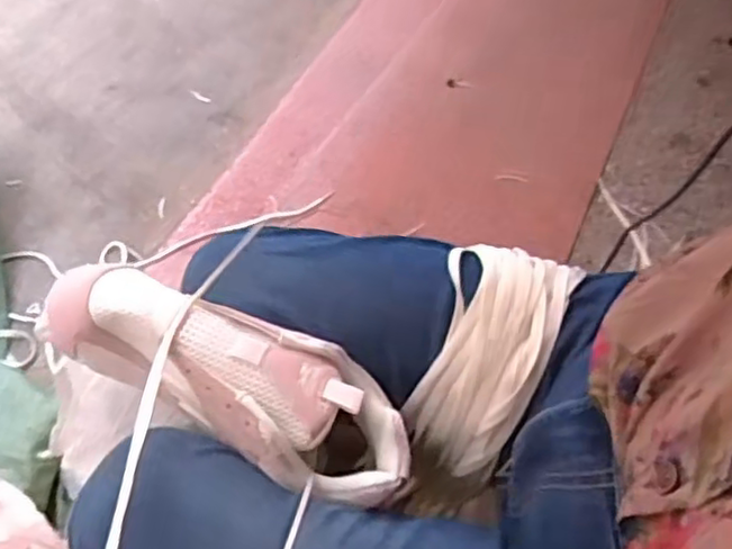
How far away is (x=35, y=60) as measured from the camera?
1118 mm

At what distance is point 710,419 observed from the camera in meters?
0.28

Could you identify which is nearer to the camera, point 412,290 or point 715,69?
point 412,290

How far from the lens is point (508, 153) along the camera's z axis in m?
1.19

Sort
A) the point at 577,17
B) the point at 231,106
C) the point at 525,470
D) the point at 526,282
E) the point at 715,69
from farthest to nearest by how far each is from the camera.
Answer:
the point at 577,17, the point at 715,69, the point at 231,106, the point at 526,282, the point at 525,470

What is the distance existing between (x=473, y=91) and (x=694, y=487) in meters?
1.01

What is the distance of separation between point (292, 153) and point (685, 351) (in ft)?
2.76

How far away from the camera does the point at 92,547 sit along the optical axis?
436 mm

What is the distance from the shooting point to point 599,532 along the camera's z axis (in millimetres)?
355

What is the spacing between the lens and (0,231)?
93.7 cm

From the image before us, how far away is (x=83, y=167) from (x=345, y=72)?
466 millimetres

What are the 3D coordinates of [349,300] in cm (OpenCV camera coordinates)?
(-1.2, 1.6, 50.6)

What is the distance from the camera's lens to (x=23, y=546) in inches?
24.11

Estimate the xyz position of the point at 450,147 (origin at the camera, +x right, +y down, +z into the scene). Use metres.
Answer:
(0.140, -0.214, 1.163)

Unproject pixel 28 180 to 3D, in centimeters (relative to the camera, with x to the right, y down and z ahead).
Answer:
(-48.6, -13.8, 100.2)

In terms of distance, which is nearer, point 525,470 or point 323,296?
point 525,470

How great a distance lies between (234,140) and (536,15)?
29.57 inches

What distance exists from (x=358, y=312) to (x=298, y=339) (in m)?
0.06

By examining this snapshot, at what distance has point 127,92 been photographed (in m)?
1.09

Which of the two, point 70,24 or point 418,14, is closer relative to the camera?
point 70,24

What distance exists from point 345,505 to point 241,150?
0.74 meters

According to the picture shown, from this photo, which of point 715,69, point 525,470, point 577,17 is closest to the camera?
point 525,470

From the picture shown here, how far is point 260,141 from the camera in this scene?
1.09 meters
